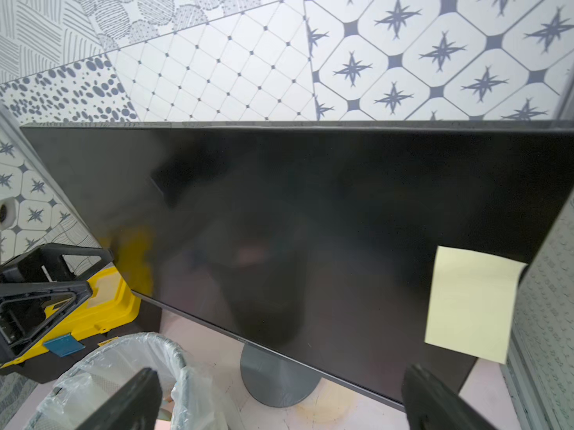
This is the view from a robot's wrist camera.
Quick one: depth of the pale yellow sticky note? In millimeters, please.
197 millimetres
From the image, estimate how long the pale yellow sticky note really is. In millimeters, please.
74 millimetres
